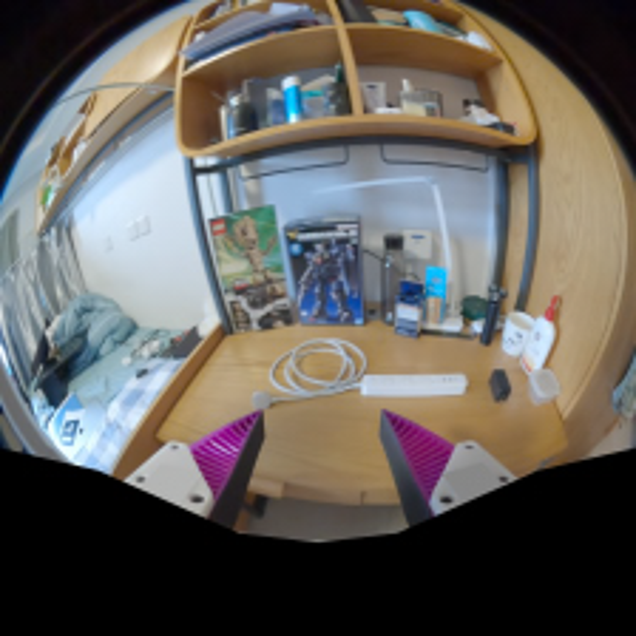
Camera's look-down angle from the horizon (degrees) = 31
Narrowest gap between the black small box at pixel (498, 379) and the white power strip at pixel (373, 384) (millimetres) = 57
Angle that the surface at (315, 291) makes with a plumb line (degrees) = 1
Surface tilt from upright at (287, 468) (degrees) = 90
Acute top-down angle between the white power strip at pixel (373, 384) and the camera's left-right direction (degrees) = 11
